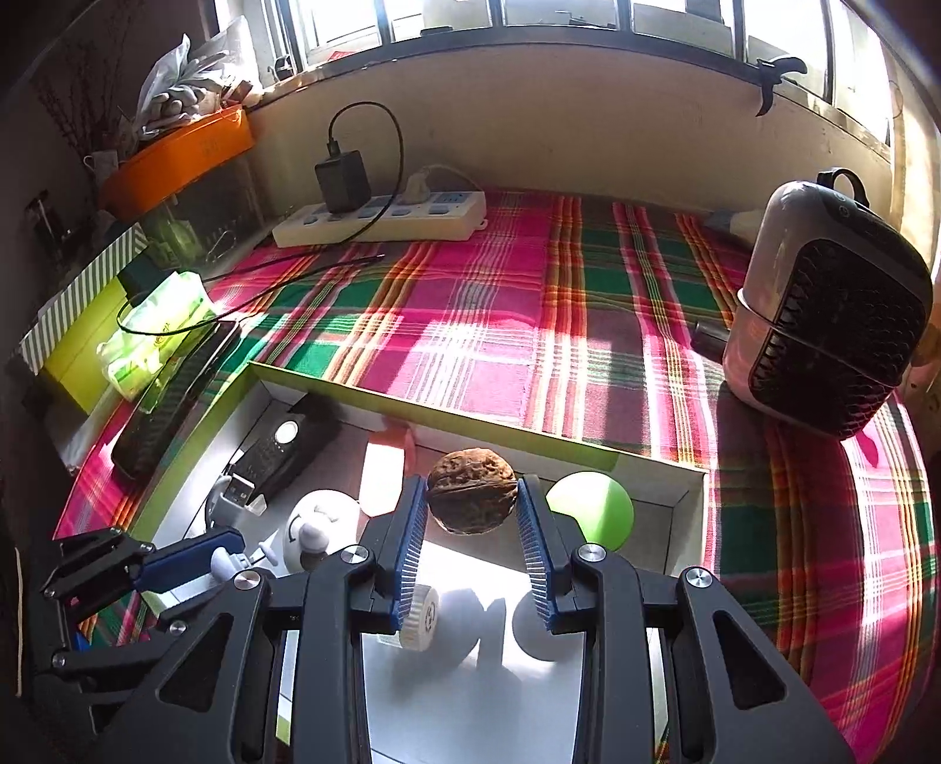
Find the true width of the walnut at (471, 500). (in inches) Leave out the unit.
1.1

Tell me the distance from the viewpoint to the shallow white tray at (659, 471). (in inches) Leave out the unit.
4.8

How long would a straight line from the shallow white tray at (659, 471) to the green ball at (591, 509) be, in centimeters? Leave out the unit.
3.2

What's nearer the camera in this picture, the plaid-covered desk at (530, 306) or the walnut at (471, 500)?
walnut

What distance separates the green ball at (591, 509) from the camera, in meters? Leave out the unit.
0.117

